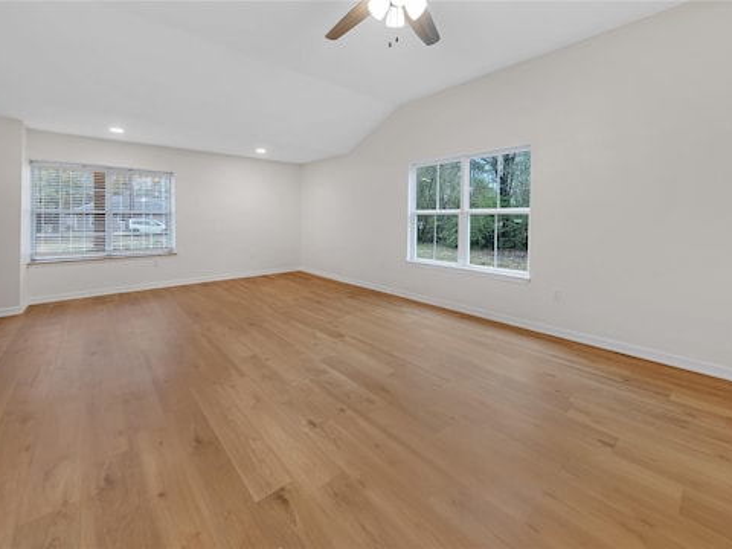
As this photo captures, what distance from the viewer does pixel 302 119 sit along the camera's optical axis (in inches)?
190

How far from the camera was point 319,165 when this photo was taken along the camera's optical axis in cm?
683

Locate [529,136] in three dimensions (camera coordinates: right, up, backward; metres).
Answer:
(1.69, 1.42, -3.48)

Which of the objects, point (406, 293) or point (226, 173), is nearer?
point (406, 293)

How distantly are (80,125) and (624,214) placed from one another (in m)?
6.30

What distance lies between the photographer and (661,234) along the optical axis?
2701mm

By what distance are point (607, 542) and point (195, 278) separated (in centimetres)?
639

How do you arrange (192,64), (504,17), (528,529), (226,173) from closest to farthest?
(528,529), (504,17), (192,64), (226,173)

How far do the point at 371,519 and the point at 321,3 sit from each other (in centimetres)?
336

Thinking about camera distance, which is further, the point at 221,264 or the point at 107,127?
the point at 221,264

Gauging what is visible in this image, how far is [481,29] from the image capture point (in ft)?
9.71

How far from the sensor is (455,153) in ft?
13.8

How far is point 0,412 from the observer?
6.64ft

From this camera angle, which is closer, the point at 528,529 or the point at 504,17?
the point at 528,529

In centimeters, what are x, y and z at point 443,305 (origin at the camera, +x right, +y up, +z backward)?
(103, -41, -451)

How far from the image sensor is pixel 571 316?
3.28 meters

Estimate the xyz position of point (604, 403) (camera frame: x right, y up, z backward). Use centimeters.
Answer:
(153, -82, -215)

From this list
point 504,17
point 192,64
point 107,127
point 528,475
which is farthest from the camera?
point 107,127

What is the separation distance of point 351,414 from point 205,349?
1.68 m

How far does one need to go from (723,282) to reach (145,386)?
4193mm

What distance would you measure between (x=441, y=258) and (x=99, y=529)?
4162 millimetres

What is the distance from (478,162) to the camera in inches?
164

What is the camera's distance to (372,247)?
224 inches
